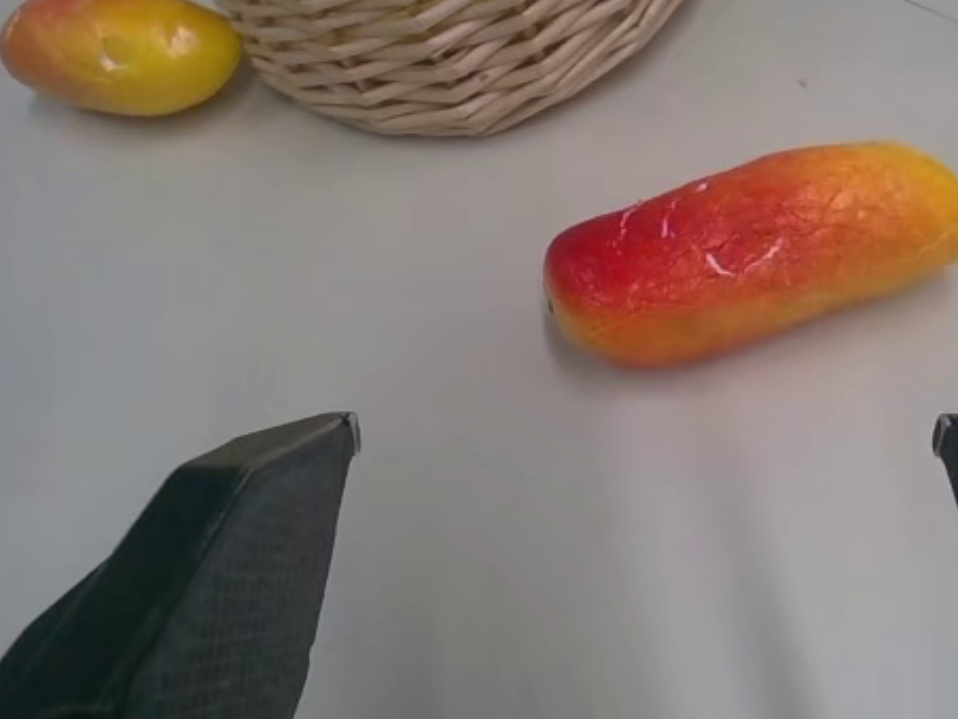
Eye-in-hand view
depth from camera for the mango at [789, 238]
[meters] Depth: 0.214m.
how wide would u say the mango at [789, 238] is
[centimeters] Best guess: 4.5cm.
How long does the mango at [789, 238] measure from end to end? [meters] Around 0.111m, longest side.
